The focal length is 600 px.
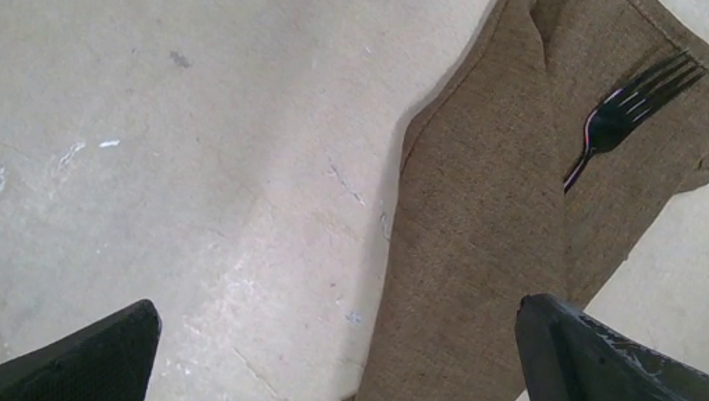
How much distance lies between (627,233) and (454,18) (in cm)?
13.9

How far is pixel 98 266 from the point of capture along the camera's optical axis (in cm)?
30.3

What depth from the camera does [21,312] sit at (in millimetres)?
303

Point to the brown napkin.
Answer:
(532,217)

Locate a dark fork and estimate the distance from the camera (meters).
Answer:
[621, 117], 0.286 meters

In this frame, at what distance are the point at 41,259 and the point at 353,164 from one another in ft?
0.529

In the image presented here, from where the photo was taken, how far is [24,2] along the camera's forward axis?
28.2 centimetres

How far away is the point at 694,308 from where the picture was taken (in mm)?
333

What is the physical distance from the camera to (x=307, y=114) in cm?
30.0

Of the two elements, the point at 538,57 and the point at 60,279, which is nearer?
the point at 538,57

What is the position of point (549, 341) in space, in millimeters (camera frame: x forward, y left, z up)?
(137, -45, -33)

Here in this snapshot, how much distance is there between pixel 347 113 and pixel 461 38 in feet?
0.226

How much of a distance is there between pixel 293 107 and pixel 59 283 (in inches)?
5.74

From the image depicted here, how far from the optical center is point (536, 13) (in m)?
0.283

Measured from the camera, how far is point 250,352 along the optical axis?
31.6 centimetres

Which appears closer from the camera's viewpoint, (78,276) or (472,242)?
(472,242)

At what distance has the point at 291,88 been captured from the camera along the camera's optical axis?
29.8cm

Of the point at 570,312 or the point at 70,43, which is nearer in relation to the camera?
the point at 570,312

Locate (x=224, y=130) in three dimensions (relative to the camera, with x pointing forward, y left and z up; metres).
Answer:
(0.298, 0.063, 0.034)
